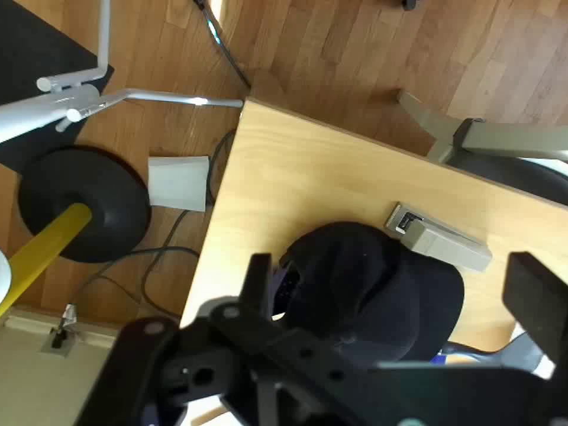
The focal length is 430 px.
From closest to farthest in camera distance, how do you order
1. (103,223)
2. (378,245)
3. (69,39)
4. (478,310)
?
(378,245), (478,310), (69,39), (103,223)

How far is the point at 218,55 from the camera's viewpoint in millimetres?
1149

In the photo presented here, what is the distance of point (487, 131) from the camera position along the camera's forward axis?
71.4cm

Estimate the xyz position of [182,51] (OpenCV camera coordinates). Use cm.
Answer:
(-26.2, -41.8, 114.4)

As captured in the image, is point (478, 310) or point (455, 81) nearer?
point (478, 310)

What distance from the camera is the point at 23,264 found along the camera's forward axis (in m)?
0.919

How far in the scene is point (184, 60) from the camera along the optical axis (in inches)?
45.34

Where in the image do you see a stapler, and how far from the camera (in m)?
(442, 239), 0.486 m

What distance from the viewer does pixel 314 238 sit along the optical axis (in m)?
0.493

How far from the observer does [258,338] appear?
0.101 metres

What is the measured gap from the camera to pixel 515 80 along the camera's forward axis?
119.4 centimetres

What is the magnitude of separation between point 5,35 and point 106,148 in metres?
0.347

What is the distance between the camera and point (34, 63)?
114.5 cm

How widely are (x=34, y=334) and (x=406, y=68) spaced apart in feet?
4.311

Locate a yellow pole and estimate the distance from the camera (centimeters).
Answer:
[46, 248], 100.1 centimeters

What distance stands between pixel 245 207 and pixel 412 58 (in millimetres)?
864

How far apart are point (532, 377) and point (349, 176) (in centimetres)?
42.8

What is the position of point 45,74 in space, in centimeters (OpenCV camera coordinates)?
(-61.2, -35.7, 115.6)

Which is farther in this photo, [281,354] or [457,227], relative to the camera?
[457,227]
